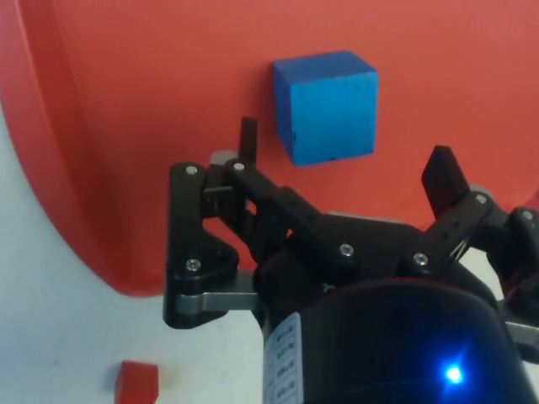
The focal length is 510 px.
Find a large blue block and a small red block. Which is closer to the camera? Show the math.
Large blue block: at (325, 105), depth ≈ 27.7 cm
Small red block: at (136, 382), depth ≈ 40.8 cm
Comparison: 27.7 < 40.8
Closer: large blue block
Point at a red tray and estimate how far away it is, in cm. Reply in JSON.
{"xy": [152, 76], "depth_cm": 29.9}
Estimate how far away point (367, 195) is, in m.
0.378
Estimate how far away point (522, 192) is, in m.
0.406
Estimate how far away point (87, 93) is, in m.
0.297
